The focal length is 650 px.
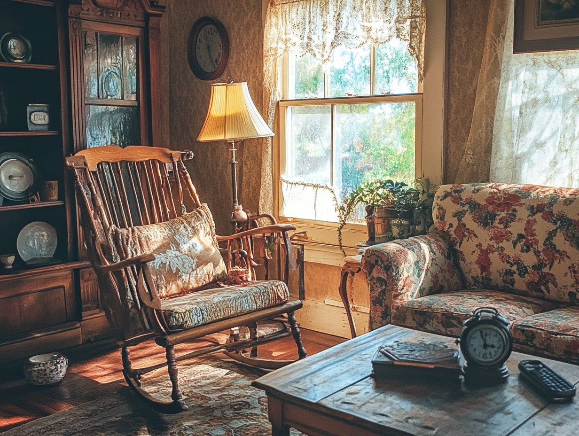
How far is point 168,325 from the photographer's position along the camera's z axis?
2791 mm

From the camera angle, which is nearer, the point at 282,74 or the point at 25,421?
the point at 25,421

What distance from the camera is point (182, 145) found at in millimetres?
5008

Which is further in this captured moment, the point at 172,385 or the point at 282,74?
the point at 282,74

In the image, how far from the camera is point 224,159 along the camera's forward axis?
4.69 metres

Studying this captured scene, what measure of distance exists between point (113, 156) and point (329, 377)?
192 centimetres

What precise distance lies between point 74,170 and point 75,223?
0.81m

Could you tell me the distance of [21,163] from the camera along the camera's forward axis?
3812 mm

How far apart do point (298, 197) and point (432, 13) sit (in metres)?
1.43

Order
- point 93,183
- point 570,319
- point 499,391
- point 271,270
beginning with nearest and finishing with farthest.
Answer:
point 499,391 → point 570,319 → point 93,183 → point 271,270

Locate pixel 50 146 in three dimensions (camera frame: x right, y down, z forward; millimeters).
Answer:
(-1439, -432, 3934)

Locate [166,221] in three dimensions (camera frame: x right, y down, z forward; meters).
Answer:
(-0.64, 0.02, 3.37)

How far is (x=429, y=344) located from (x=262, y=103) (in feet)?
8.53

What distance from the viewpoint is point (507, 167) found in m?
3.38

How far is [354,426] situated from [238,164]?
3.05 metres

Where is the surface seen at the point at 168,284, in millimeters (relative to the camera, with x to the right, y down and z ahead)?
(-584, 322, 3141)

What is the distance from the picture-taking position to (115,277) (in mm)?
3043

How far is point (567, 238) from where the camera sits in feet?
9.65

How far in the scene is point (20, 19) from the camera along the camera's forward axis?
12.9 feet

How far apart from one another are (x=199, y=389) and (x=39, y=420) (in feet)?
2.39

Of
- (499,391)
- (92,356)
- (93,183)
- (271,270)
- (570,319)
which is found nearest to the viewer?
(499,391)

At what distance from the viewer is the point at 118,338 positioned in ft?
9.98

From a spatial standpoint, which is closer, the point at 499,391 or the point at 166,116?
the point at 499,391
